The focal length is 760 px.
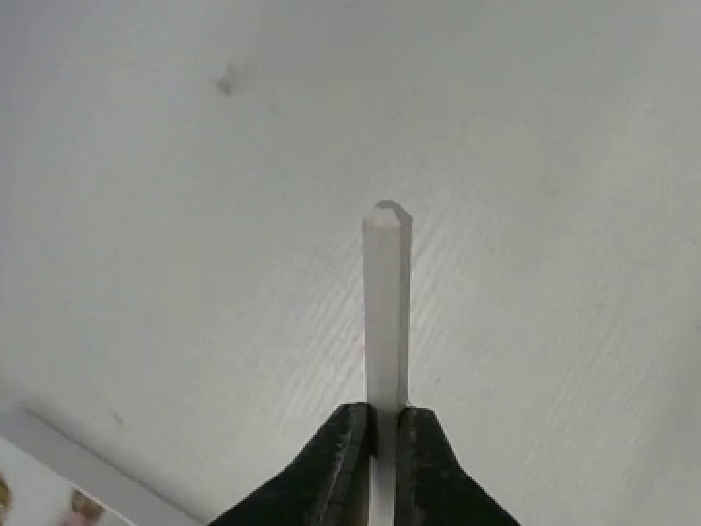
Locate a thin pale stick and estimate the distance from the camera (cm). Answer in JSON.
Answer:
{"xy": [385, 297], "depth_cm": 13.2}

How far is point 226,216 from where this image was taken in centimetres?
40.7

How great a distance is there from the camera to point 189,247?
41.3 centimetres

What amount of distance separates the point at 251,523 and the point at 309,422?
1.005 ft

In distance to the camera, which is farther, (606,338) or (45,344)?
(45,344)

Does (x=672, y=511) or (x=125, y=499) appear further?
(x=125, y=499)

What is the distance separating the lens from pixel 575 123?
1.162ft

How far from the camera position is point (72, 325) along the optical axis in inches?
17.06

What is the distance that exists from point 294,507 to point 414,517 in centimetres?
1.5

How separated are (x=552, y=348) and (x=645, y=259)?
59 mm

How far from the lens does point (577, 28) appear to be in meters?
0.356

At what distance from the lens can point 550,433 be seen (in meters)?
0.351

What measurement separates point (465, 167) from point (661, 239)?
98 millimetres

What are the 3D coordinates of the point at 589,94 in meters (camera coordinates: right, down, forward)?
(0.111, -0.078, 0.353)

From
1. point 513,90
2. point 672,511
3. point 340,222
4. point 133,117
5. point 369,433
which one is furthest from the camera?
point 133,117

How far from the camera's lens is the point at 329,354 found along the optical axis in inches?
15.22

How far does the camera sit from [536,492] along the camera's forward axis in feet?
1.152

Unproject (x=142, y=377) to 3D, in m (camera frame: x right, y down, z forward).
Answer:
(-0.113, 0.063, 0.419)
